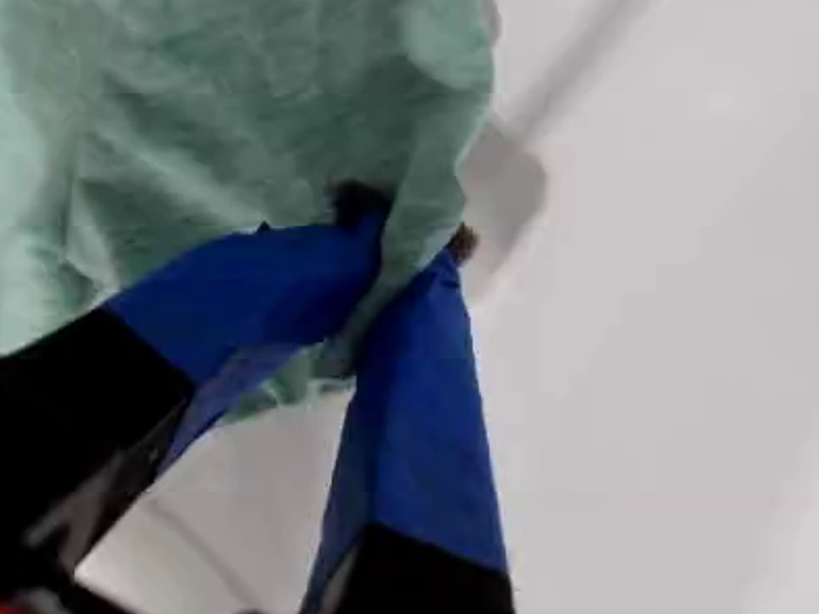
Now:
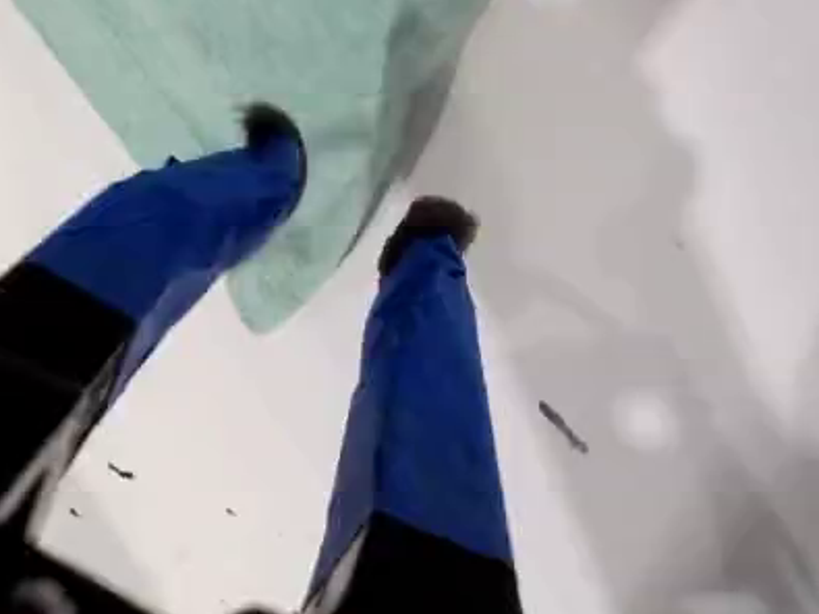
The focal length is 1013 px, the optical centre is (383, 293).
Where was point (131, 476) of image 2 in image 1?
out of view
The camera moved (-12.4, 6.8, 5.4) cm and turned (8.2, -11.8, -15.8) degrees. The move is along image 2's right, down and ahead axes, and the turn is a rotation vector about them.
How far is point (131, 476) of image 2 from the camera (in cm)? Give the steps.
Same point in image 1: out of view, so can't triangulate
Depth by eye ≈ 32.6 cm
